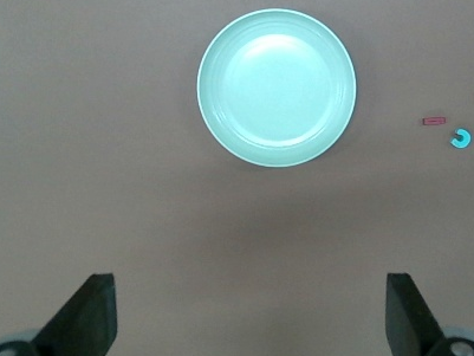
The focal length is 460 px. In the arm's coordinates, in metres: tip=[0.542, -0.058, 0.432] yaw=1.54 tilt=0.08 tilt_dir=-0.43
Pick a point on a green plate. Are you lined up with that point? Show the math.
Green plate: at (276, 84)
Where the gripper would land: (284, 104)
Gap right in the image ≈ -0.010 m
Gap up in the image ≈ 0.027 m
Image right, in the arm's axes = (cos(yaw), sin(yaw)) = (cos(1.54), sin(1.54)) = (0.031, 1.000)
Image up, in the arm's axes = (-sin(yaw), cos(yaw)) = (-1.000, 0.031)
Move = gap right × image right + gap up × image up = -0.010 × (0.031, 1.000) + 0.027 × (-1.000, 0.031) = (-0.027, -0.009) m
New position = tip + move = (0.542, -0.058) + (-0.027, -0.009) = (0.515, -0.067) m
Distance to move = √((-0.027)² + (-0.009)²) = 0.028 m
Lined up (within 0.02 m)? 0.028 ≥ 0.02, so no
